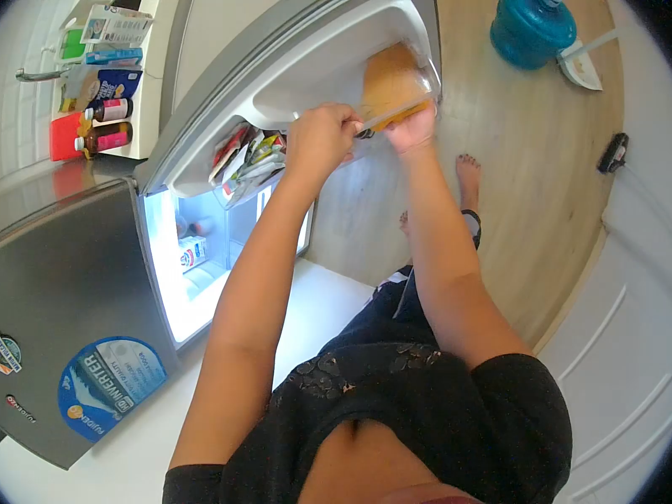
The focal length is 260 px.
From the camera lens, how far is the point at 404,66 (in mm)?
291

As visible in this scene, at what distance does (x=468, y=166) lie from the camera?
892mm

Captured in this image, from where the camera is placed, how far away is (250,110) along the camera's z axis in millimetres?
267

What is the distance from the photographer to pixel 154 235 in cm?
59.3

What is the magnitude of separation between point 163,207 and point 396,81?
2.093 ft

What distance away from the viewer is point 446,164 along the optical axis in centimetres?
93.6

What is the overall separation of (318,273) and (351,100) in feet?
3.422

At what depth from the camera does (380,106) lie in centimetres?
33.2

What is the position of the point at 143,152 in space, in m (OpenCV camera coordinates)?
(-0.338, -0.179, 0.339)

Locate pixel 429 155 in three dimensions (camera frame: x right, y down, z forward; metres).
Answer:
(0.136, -0.138, 0.335)

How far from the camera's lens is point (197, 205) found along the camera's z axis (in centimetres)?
103.6

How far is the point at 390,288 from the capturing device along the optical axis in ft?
2.525

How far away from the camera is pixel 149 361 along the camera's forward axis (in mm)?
449

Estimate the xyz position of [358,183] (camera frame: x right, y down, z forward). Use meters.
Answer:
(0.102, -0.313, 1.152)
